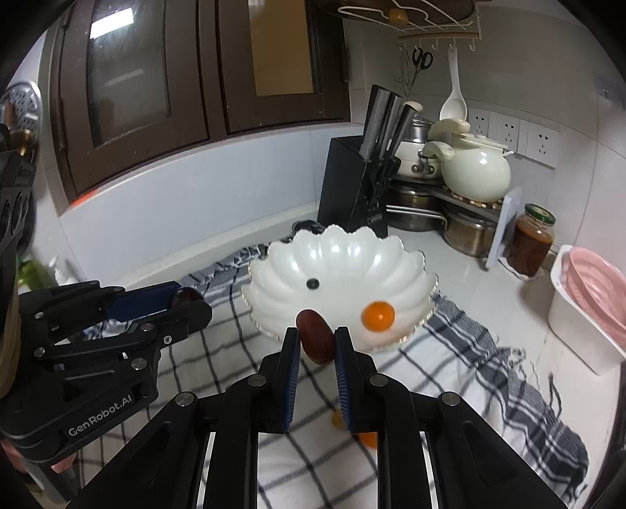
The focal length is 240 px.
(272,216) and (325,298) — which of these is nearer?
(325,298)

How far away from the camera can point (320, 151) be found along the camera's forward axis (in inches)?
21.16

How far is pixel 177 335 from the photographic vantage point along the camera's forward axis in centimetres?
11.1

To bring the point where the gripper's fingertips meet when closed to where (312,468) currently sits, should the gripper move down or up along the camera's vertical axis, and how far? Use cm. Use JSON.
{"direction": "down", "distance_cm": 17.2}

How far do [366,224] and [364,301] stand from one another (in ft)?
0.563

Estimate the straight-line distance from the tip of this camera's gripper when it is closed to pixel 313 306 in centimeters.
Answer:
25.1

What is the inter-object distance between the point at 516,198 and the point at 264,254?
1.831ft

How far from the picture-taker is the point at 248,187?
19.15 inches

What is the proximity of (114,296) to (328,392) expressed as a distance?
248 millimetres

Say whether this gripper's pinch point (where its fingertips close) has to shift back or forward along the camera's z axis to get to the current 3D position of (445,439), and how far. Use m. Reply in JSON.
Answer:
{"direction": "back", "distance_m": 0.080}

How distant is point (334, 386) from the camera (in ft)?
0.893

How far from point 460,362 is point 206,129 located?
0.636 m

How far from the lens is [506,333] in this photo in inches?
11.56

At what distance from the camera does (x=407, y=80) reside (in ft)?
1.491

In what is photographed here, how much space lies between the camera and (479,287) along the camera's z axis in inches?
15.30

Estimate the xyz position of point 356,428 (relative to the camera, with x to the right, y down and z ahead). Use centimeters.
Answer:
(1.3, 5.1, 6.5)

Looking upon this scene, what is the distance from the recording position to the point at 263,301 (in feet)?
1.155

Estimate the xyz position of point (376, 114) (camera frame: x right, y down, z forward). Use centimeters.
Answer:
(9.2, -23.9, 30.7)

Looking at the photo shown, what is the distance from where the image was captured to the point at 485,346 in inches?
10.98

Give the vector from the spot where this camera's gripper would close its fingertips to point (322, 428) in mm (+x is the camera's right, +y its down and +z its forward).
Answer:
(6, 142, 99)

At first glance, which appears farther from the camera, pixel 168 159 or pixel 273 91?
pixel 273 91

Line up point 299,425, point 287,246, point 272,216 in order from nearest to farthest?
point 299,425, point 287,246, point 272,216

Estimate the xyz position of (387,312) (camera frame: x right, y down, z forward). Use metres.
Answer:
(0.094, 0.058, 0.311)

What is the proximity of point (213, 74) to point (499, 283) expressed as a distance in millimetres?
747

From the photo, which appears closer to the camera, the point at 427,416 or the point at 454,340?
the point at 427,416

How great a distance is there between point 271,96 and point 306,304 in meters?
0.479

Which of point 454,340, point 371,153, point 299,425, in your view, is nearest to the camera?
point 299,425
